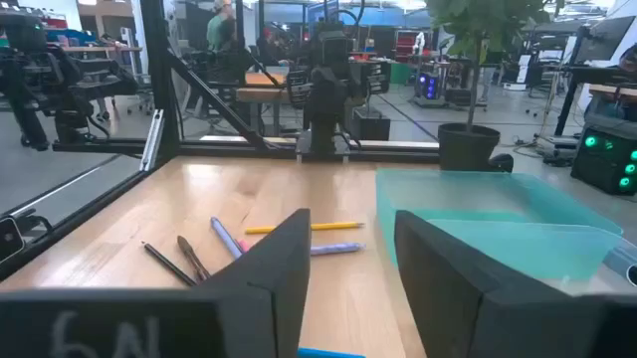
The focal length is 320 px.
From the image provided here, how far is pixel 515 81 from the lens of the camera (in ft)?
16.79

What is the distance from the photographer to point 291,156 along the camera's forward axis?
772 millimetres

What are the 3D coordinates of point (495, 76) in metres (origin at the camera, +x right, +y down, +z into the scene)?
(2.999, -1.734, 5.425)

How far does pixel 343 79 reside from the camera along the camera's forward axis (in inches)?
22.65

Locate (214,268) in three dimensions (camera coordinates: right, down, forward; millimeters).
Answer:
(-123, 107, 387)

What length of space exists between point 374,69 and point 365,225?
288mm

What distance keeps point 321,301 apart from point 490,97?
19.954 ft

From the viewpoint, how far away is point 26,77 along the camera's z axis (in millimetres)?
702

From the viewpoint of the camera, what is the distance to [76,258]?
1.303 ft

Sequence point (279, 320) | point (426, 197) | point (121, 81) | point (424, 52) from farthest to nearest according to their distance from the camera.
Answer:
1. point (424, 52)
2. point (121, 81)
3. point (426, 197)
4. point (279, 320)

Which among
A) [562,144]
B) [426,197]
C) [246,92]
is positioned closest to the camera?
[426,197]

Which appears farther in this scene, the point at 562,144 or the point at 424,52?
the point at 424,52

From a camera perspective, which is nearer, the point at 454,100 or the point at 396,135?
the point at 396,135

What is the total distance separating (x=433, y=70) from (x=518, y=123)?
5.377 feet

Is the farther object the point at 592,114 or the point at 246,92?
the point at 592,114

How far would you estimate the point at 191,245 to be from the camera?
43.2 centimetres

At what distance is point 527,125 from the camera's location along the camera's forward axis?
4283 millimetres

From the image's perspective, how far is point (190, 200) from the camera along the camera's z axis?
0.56m

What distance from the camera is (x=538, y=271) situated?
1.232ft

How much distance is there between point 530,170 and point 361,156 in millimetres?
3232

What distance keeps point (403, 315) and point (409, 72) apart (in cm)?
556.9

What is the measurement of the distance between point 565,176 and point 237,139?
11.451ft

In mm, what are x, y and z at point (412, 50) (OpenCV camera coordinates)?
(1485, -2005, 5030)
